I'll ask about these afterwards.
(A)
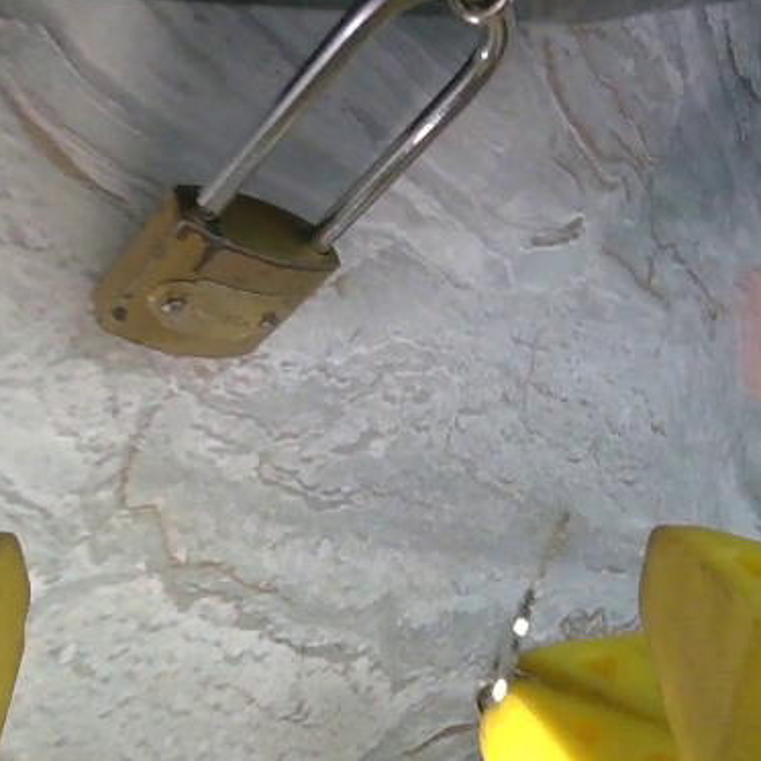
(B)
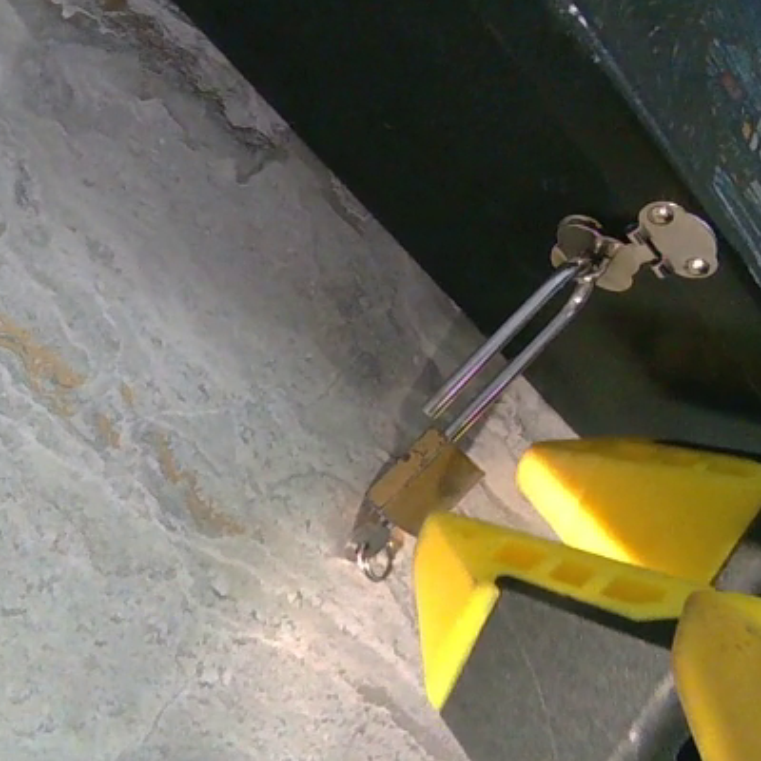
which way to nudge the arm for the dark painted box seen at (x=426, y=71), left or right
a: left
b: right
b
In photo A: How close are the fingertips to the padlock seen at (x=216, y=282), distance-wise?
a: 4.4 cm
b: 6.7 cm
a
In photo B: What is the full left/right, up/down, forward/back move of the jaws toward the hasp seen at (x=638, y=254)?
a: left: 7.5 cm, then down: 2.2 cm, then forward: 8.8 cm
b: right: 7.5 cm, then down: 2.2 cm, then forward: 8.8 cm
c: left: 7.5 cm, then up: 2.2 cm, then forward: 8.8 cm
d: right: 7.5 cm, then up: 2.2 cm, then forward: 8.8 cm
d
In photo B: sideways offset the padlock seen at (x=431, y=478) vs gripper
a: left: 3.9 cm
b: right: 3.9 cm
b
